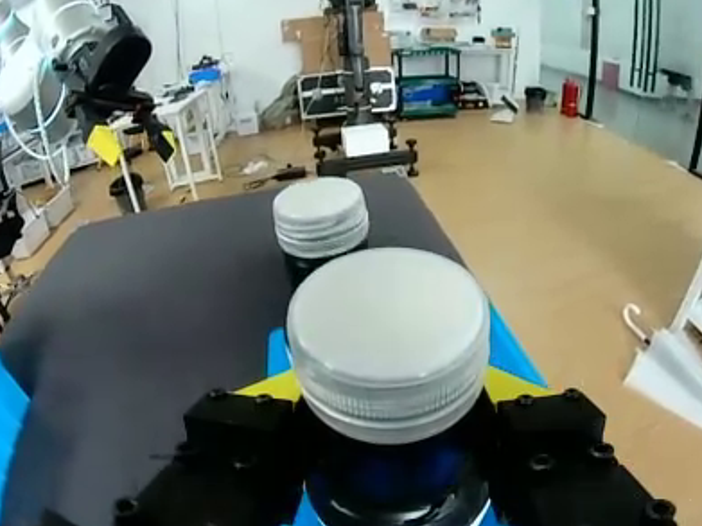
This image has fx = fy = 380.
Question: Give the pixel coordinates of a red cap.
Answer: I don't see any red cap in this image.

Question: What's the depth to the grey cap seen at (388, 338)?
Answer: 0.2 ft from the camera.

